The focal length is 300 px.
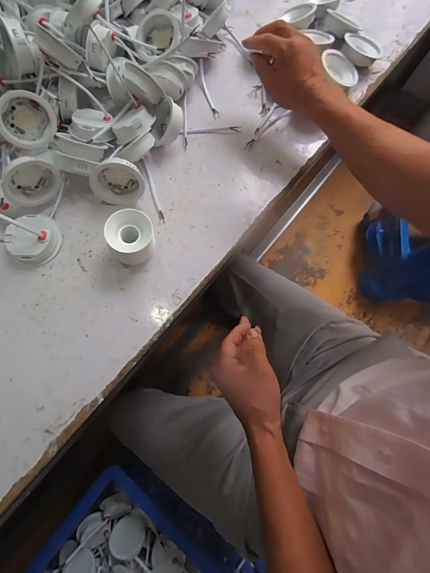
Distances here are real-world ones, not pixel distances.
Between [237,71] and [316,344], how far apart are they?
487 millimetres

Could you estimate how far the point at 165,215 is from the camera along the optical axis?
1.373 feet

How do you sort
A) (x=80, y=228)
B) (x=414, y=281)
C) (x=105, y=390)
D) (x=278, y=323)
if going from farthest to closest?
(x=414, y=281) → (x=278, y=323) → (x=80, y=228) → (x=105, y=390)

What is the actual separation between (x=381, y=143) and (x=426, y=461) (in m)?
0.314

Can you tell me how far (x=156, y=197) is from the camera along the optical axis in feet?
1.386

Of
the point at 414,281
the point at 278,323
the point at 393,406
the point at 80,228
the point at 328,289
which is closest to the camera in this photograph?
the point at 393,406

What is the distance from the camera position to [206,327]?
1.136 metres

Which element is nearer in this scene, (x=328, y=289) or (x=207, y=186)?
(x=207, y=186)

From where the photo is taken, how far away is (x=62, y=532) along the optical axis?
0.658m

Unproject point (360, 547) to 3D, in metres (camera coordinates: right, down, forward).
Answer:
(0.122, 0.216, 0.308)

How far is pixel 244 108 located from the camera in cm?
46.8

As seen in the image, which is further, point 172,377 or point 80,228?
point 172,377

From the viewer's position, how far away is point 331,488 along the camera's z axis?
0.338 meters

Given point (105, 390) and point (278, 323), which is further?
point (278, 323)

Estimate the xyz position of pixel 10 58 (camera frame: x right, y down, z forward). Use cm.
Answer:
(-29.5, -33.0, 36.9)

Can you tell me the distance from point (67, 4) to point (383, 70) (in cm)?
54.8

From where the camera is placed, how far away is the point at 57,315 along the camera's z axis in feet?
1.256

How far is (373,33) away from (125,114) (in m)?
0.486

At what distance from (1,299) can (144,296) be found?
0.186 meters

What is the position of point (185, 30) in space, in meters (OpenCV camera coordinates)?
(-0.052, -0.443, 0.455)

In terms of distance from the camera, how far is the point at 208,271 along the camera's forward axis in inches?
15.88

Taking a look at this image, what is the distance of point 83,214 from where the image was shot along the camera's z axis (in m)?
0.415

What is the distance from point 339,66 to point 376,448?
20.99 inches
